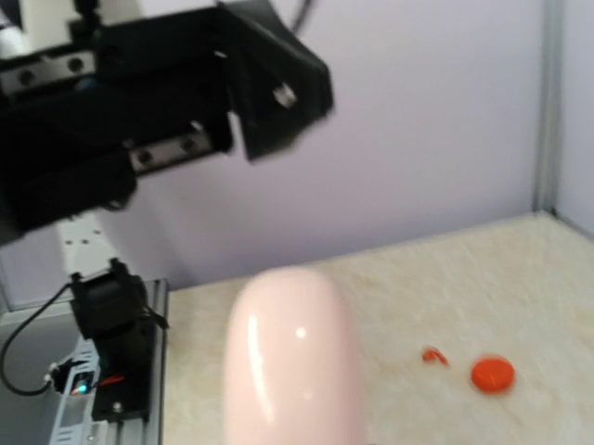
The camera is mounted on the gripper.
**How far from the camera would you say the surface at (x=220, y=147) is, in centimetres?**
Approximately 20.5 centimetres

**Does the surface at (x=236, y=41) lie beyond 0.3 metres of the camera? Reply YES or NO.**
NO

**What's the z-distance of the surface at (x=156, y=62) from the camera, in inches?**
Approximately 6.7 inches

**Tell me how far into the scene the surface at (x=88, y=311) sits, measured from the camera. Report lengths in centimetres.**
Approximately 49.3 centimetres

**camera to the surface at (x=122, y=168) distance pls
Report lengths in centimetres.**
Approximately 17.7 centimetres

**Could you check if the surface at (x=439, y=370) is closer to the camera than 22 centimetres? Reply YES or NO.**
NO

